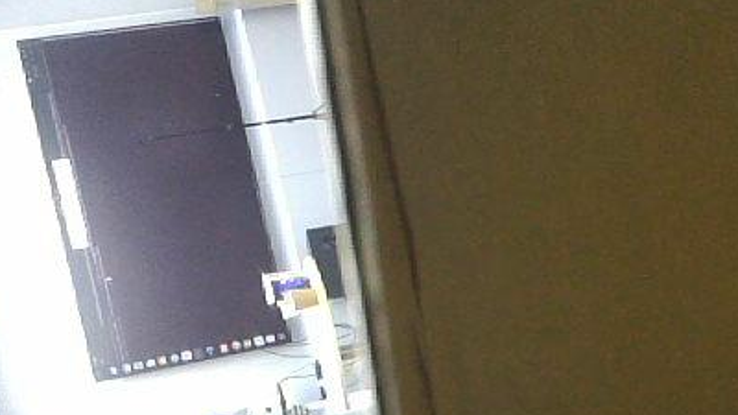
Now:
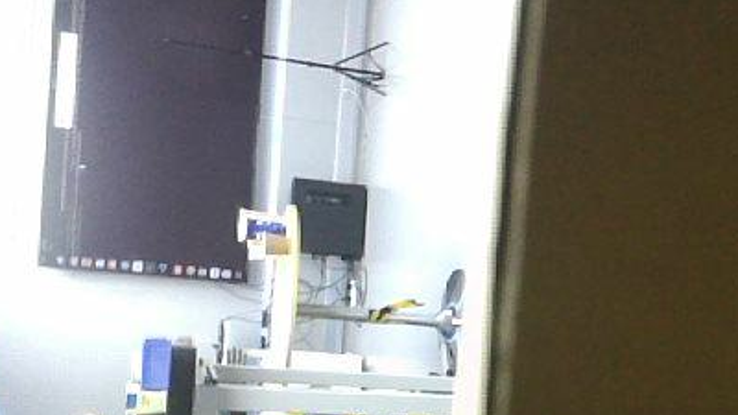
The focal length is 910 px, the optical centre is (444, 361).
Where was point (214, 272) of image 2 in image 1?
[258, 340]
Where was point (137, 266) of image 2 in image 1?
[186, 355]
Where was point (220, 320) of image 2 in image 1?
[277, 383]
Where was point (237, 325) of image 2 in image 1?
[294, 383]
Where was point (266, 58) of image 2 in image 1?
[248, 126]
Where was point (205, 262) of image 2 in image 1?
[247, 334]
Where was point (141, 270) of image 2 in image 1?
[190, 358]
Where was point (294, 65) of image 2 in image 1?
[276, 125]
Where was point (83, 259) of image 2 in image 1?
[135, 363]
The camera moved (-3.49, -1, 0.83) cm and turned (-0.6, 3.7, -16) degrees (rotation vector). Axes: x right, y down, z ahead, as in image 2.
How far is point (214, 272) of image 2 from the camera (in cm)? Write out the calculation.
In image 1: (258, 340)
Lens distortion: small
Corrected for the turn = (258, 340) rotated by (0.6, -3.7, 16) degrees = (211, 271)
Disparity in x = 211 - 214 = -3 px, too small to triangulate
Depth ≈ 665.7 cm
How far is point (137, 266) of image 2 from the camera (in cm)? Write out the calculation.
In image 1: (186, 355)
Lens distortion: small
Corrected for the turn = (186, 355) rotated by (0.6, -3.7, 16) degrees = (135, 265)
Disparity in x = 135 - 137 = -2 px, too small to triangulate
Depth ≈ 657.3 cm
